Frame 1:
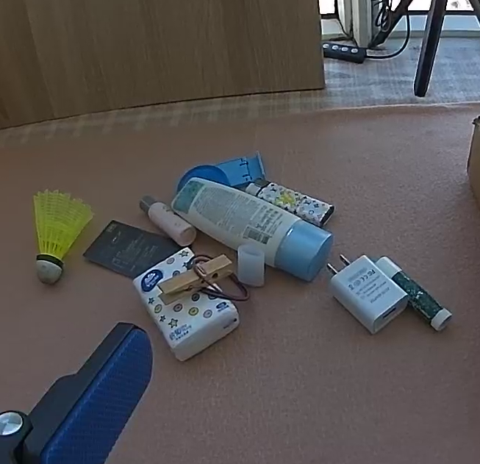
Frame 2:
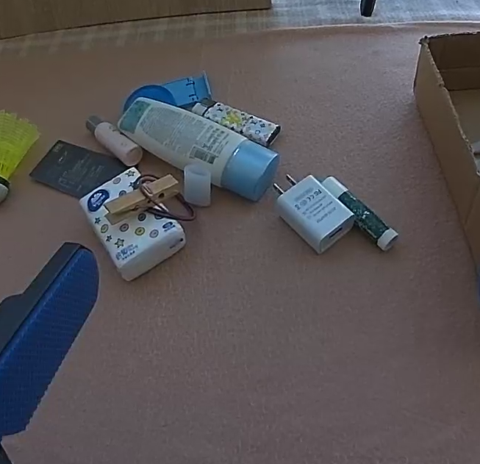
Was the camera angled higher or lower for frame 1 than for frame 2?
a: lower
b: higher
b
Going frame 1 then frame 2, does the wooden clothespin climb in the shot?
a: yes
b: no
a
